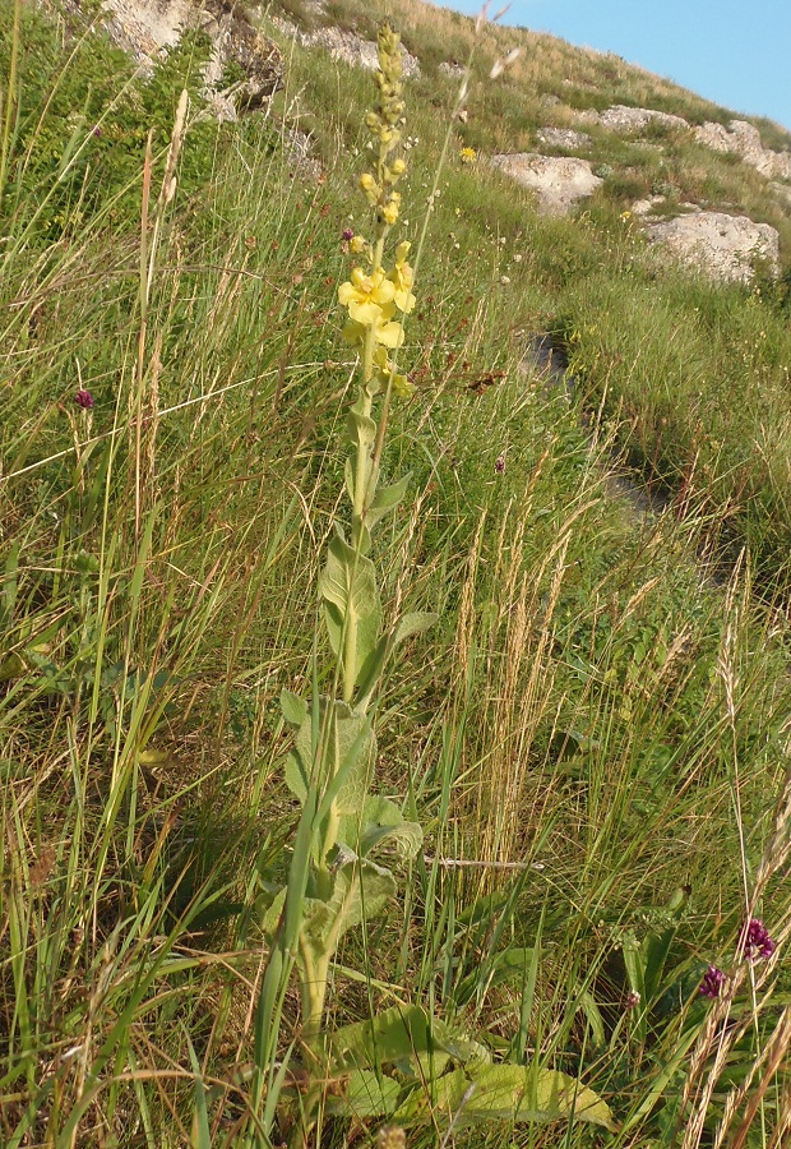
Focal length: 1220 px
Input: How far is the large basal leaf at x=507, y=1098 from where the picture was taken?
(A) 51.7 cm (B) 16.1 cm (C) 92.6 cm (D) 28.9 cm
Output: (C)
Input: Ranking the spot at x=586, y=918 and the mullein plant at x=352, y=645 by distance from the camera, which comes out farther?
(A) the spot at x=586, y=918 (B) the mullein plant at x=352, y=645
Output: (A)
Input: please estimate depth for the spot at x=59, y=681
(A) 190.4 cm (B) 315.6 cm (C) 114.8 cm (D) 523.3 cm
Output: (C)
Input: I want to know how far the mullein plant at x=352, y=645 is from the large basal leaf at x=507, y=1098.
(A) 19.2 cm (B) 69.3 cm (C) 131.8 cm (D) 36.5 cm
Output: (D)
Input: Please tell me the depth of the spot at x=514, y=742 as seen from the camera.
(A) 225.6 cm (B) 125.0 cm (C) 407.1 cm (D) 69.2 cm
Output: (B)
